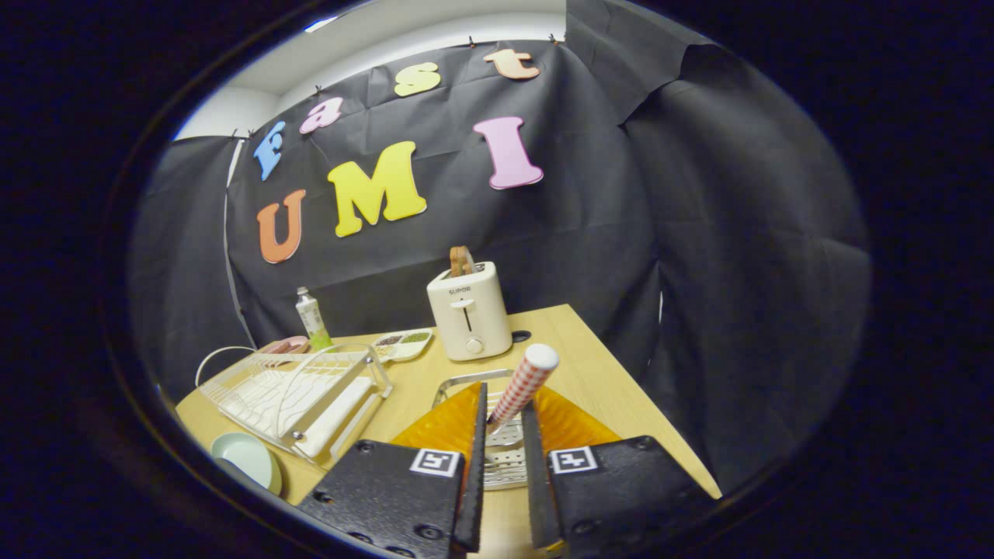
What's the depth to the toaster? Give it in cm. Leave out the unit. 39.8
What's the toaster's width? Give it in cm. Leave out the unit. 12.2
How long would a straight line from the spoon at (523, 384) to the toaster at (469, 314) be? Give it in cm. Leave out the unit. 31.6
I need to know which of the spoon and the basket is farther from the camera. basket
